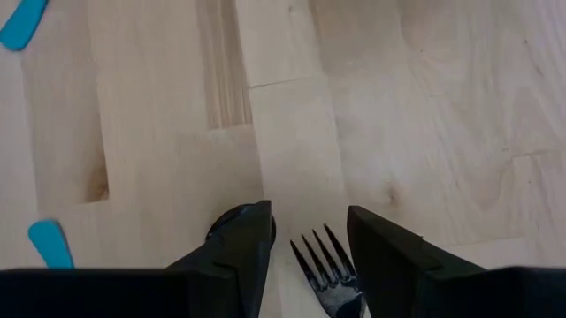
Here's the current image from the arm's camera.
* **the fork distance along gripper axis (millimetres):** 28
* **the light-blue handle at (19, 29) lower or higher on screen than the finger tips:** higher
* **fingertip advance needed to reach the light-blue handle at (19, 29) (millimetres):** 99
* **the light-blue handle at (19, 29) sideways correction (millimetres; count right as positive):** -177
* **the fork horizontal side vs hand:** right
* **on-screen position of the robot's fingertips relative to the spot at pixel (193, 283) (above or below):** above
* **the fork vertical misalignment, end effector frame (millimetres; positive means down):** 70
